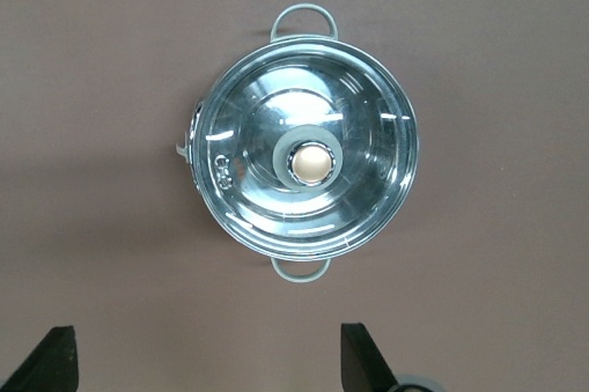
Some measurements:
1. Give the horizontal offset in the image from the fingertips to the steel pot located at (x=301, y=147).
Roughly 7.3 centimetres right.
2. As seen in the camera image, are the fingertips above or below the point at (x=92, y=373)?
In the camera image, the fingertips are above the point at (x=92, y=373).
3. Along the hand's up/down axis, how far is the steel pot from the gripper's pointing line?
It's 5.0 centimetres up.
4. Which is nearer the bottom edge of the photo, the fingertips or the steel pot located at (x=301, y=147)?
The fingertips are closer to the bottom edge than the steel pot located at (x=301, y=147).
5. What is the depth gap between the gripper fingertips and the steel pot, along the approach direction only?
27.2 centimetres or so.
